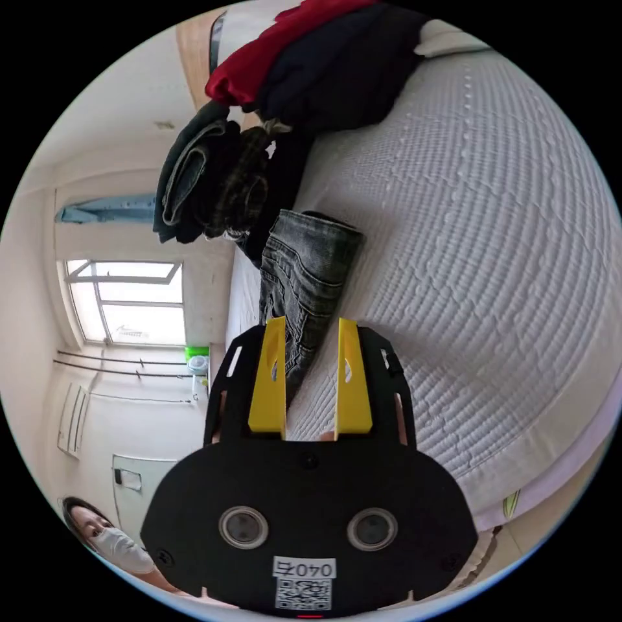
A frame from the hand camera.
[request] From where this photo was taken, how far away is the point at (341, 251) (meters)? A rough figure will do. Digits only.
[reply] 0.17
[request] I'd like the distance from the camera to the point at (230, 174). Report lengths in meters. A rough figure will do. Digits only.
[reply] 0.27
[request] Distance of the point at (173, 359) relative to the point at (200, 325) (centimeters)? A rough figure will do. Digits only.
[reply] 75
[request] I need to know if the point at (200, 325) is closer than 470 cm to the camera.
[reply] yes
